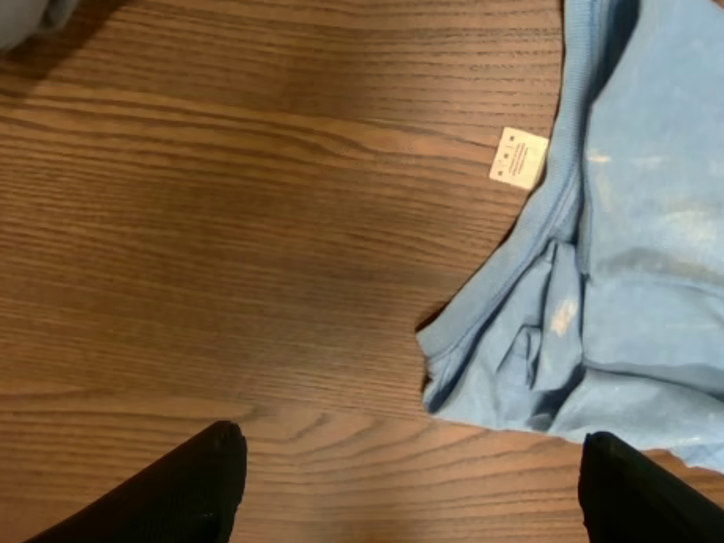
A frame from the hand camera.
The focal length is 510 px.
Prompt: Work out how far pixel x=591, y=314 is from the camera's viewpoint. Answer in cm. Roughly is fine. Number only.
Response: 26

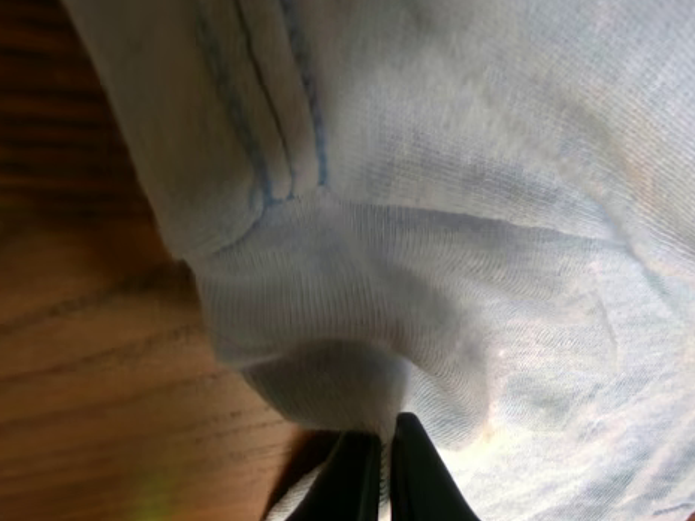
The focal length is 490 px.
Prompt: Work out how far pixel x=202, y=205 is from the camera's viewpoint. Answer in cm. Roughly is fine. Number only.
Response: 7

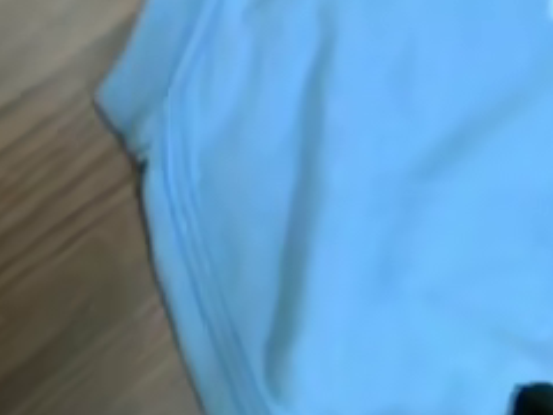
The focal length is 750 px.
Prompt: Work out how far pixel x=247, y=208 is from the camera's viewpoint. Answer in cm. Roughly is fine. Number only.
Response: 26

